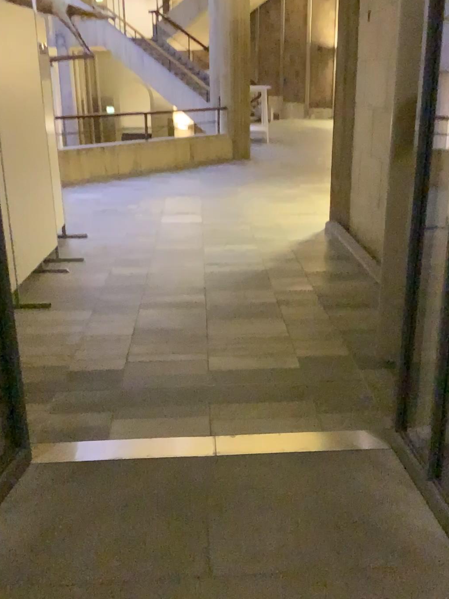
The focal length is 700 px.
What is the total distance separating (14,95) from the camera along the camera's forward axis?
180 inches

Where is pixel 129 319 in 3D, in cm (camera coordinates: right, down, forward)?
(-61, 13, 451)

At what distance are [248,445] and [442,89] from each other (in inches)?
63.3

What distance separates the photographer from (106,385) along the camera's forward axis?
3.56 m

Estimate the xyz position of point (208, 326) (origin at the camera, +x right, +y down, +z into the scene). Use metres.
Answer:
(-0.10, 0.17, 4.37)

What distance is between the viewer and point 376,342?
3912mm

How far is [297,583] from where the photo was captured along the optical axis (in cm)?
217

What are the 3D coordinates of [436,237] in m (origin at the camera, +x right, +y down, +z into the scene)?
(0.75, -0.22, 2.46)

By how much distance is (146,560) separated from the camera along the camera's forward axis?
2287mm

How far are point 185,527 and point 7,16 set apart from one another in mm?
3656

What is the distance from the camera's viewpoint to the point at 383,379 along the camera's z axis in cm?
356

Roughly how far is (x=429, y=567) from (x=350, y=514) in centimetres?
36

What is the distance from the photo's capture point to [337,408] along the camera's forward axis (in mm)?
3280

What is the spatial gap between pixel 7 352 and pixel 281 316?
2.09 m

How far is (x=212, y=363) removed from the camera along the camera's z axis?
151 inches

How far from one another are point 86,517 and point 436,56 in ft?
6.56

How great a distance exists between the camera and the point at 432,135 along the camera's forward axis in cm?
238
